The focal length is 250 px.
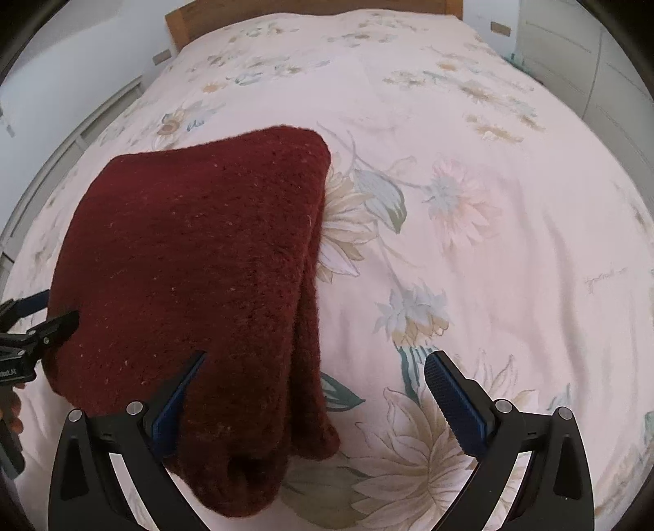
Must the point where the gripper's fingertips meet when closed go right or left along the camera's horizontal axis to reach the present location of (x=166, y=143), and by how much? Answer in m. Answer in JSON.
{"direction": "left", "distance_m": 0.253}

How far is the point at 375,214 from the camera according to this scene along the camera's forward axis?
0.185 meters

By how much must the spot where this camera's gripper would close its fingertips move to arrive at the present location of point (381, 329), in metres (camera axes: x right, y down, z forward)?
(0.035, -0.006, 0.018)

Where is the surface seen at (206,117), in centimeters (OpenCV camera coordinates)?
(-19.2, -26.8, 32.2)

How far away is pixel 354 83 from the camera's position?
308 mm

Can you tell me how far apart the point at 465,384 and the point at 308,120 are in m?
0.299

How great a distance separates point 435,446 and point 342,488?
0.058 metres

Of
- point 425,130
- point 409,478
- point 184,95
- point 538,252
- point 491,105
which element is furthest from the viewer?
point 184,95

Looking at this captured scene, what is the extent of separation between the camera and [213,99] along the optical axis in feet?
1.218

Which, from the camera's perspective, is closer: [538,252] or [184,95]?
[538,252]

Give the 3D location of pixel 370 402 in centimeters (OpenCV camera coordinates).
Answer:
(2.7, 7.0, 12.8)

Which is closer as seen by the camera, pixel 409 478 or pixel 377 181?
pixel 409 478

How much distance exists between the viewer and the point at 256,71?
43.7cm

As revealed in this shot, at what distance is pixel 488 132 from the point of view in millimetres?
218

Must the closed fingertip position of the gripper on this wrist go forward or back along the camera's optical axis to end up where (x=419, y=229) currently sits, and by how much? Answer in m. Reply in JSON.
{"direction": "forward", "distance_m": 0.044}

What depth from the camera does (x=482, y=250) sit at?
15.8 centimetres

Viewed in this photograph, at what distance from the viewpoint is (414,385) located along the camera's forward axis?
129mm

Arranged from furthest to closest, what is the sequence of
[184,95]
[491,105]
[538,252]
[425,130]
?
[184,95]
[491,105]
[425,130]
[538,252]

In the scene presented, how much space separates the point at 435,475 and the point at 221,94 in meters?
0.616

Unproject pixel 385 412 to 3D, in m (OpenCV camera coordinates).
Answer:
(0.036, 0.076, 0.124)

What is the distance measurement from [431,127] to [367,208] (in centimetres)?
15.1

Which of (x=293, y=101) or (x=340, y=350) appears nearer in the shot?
(x=340, y=350)

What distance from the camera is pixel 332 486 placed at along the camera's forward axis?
106mm

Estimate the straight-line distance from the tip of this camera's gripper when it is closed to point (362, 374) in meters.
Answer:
0.030

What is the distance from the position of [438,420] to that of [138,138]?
0.646 meters

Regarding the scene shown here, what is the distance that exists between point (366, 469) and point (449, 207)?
193 millimetres

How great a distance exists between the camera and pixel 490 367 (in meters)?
0.124
